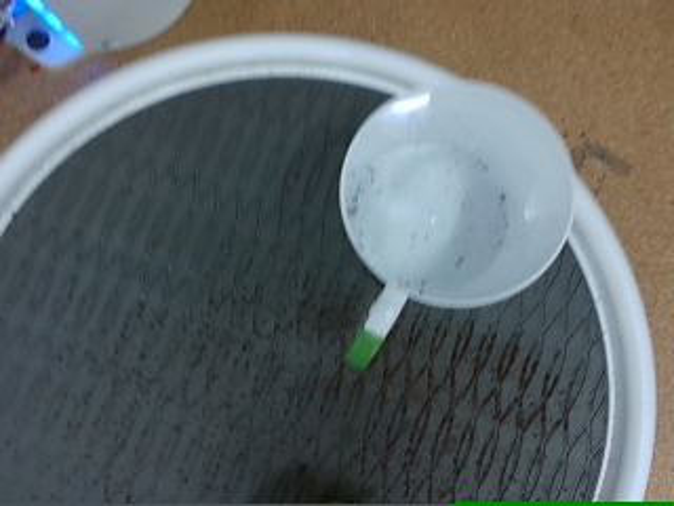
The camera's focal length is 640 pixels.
(1) Compute the depth of pixel (531, 393) in camera coordinates. Answer in inches. Digits only.
Solution: 10.7
(2) Compute the depth of pixel (331, 338) in camera coordinates. Answer in inches. Digits only.
Solution: 10.8
(3) Compute the depth of the cup located at (453, 201) in camera coordinates. Answer in inches. Digits only.
Solution: 10.6
